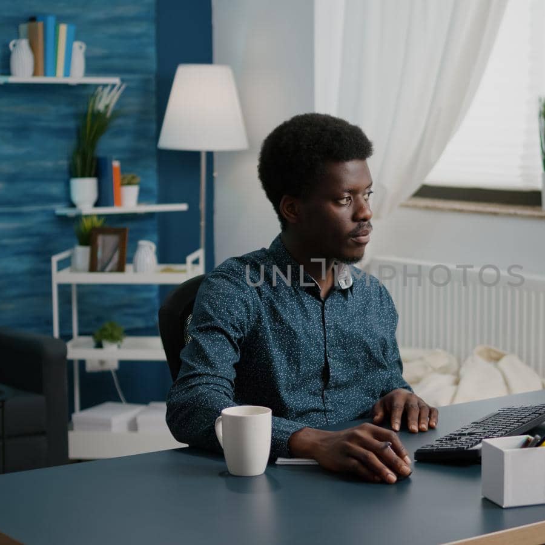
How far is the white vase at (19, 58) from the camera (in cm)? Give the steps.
Edge pixels: (21, 38), (21, 78)
Physical size: about 16.3 cm
Apparent size = 78 - 38 = 40 px
Focal length: about 1070 px
Distance from the camera = focal length * physical size / apparent size = 1070 * 16.3 / 40 = 436.0 cm
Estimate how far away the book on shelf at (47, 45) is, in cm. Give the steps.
Edge pixels: (45, 14), (53, 76)
Physical size: about 25.8 cm
Apparent size = sqrt((53 - 45)^2 + (76 - 14)^2) = 63 px
Distance from the camera = focal length * physical size / apparent size = 1070 * 25.8 / 63 = 438.2 cm
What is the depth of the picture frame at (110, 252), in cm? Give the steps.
Edge pixels: (108, 227), (108, 272)
Physical size: about 18.6 cm
Apparent size = 272 - 227 = 45 px
Distance from the camera = focal length * physical size / apparent size = 1070 * 18.6 / 45 = 442.3 cm
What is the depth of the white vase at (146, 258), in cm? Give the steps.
Edge pixels: (145, 240), (145, 272)
Physical size: about 13.8 cm
Apparent size = 272 - 240 = 32 px
Distance from the camera = focal length * physical size / apparent size = 1070 * 13.8 / 32 = 461.4 cm
